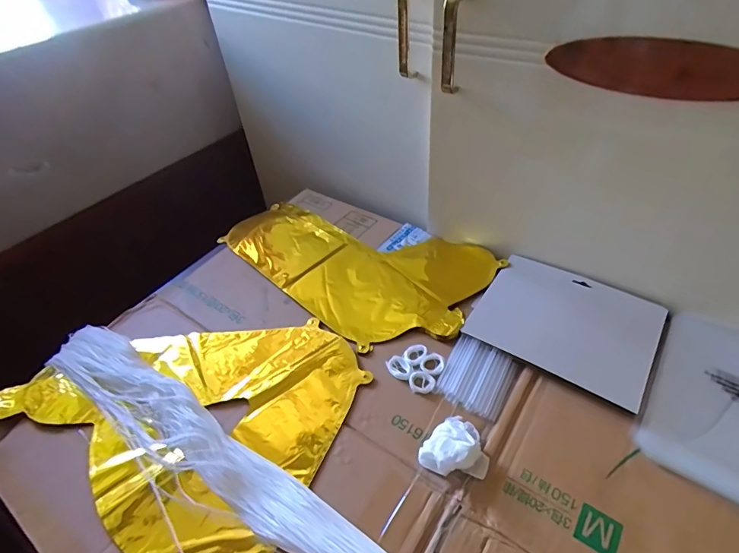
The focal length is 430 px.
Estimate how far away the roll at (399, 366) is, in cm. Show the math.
Opposite edges: (389, 358), (408, 379)
True size ≈ 3.2 cm
Size in pixels = √((408 - 389)² + (379 - 358)²) = 28 px
Depth = focal length × true size / size in pixels = 430 × 3.2 / 28 = 49.1 cm
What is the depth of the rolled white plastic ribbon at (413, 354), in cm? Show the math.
Opposite edges: (422, 344), (409, 363)
True size ≈ 2.7 cm
Size in pixels = √((422 - 409)² + (363 - 344)²) = 23 px
Depth = focal length × true size / size in pixels = 430 × 2.7 / 23 = 50.5 cm
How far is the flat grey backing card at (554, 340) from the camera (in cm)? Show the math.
Opposite edges: (487, 288), (652, 367)
True size ≈ 22.0 cm
Size in pixels = √((652 - 487)² + (367 - 288)²) = 183 px
Depth = focal length × true size / size in pixels = 430 × 22.0 / 183 = 51.7 cm
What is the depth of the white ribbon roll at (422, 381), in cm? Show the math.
Opposite edges: (408, 381), (436, 381)
True size ≈ 3.1 cm
Size in pixels = 436 - 408 = 28 px
Depth = focal length × true size / size in pixels = 430 × 3.1 / 28 = 47.6 cm
